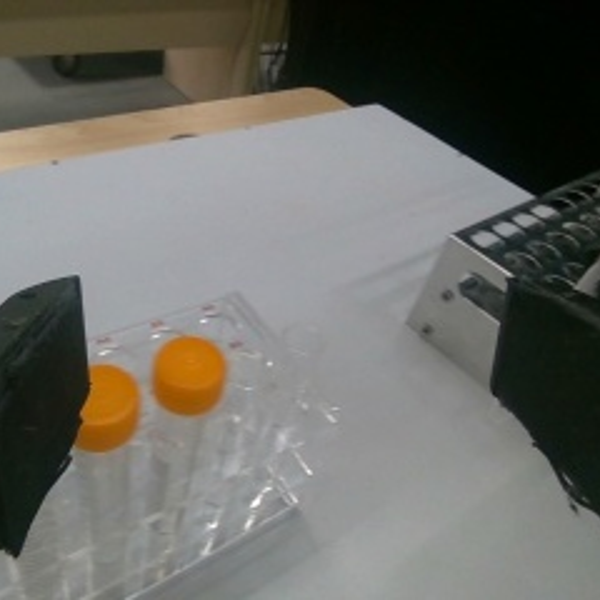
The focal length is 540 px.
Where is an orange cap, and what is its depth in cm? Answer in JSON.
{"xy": [108, 413], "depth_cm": 13.4}
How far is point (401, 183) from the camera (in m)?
0.506
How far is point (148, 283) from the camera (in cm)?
35.1
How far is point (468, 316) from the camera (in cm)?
32.0
